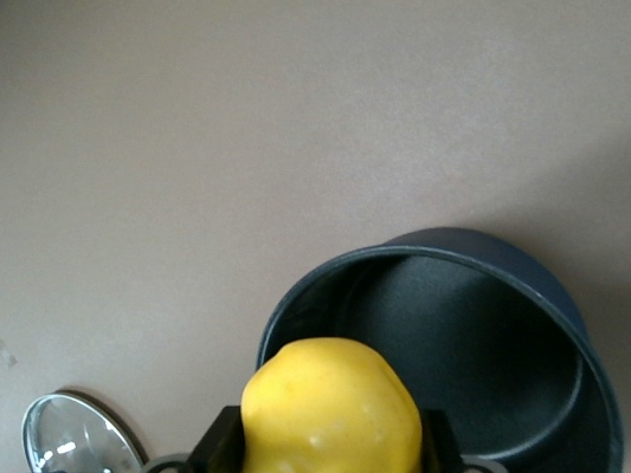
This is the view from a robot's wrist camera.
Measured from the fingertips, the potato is 3.4 cm away.
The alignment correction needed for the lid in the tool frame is 26.2 cm left and 13.1 cm down.
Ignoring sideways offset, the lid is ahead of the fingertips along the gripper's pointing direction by 25.3 cm.
